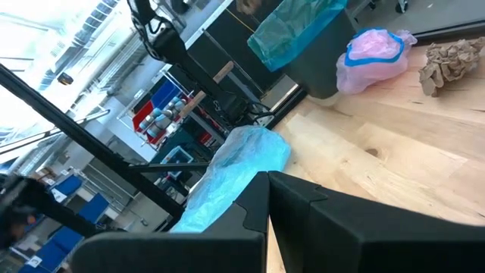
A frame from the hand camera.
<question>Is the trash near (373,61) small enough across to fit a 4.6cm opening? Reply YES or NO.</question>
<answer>NO</answer>
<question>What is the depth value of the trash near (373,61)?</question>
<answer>Maybe 16.8in.</answer>
